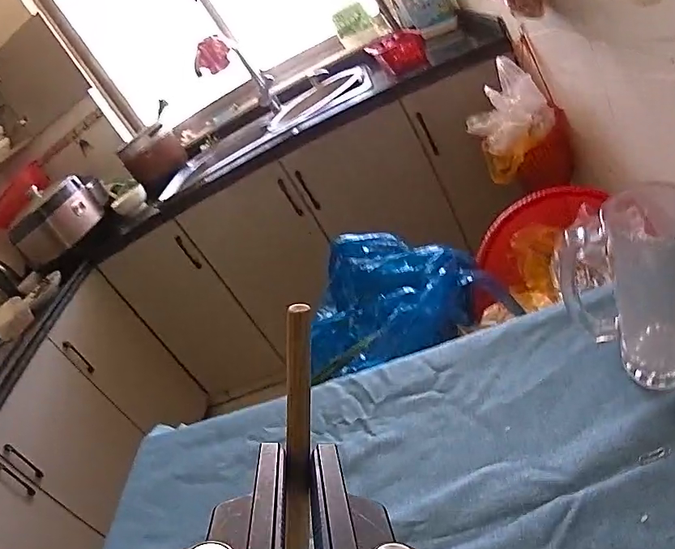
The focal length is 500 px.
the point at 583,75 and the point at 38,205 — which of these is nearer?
the point at 583,75

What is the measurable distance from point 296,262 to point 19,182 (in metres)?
1.131

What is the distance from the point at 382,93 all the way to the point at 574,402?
102.4 cm

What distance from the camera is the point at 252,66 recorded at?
160.4cm

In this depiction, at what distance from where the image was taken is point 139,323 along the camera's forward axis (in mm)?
1620

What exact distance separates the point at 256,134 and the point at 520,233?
3.196ft

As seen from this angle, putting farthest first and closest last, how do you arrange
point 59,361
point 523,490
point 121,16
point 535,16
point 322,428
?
point 121,16, point 59,361, point 535,16, point 322,428, point 523,490

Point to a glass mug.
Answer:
[655,286]

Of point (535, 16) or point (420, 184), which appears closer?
point (535, 16)

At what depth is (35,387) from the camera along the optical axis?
109.7cm

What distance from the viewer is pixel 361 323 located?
87.2cm

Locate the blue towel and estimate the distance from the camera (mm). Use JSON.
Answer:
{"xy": [502, 457], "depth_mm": 376}

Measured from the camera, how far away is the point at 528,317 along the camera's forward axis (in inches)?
19.11

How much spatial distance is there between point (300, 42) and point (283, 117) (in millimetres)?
424

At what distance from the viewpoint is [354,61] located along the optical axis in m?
1.591

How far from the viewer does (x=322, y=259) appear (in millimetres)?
1487

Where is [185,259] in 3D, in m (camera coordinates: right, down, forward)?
(-0.467, -0.050, 1.497)

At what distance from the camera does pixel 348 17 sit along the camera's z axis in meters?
1.603

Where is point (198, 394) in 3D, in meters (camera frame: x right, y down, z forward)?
(-0.518, 0.447, 1.780)
